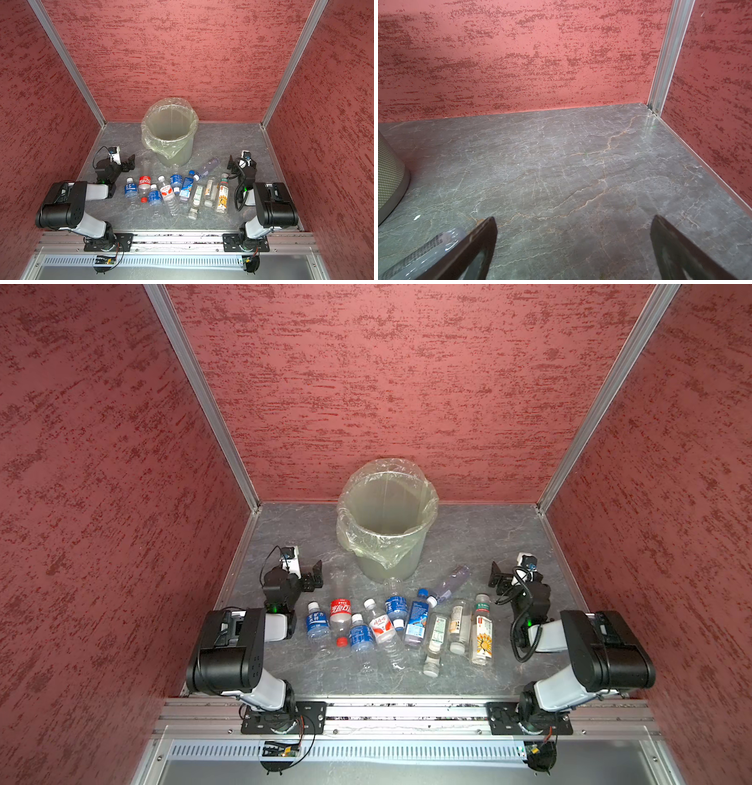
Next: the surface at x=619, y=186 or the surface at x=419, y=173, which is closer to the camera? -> The surface at x=619, y=186 and the surface at x=419, y=173 differ in depth, and the closer of them is the surface at x=619, y=186.
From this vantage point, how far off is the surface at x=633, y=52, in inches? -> The z-distance from the camera to the surface at x=633, y=52 is 15.8 inches.
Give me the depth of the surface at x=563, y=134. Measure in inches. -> The depth at the surface at x=563, y=134 is 14.1 inches.
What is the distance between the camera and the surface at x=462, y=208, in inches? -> Relative to the camera, the surface at x=462, y=208 sits at a depth of 9.4 inches.
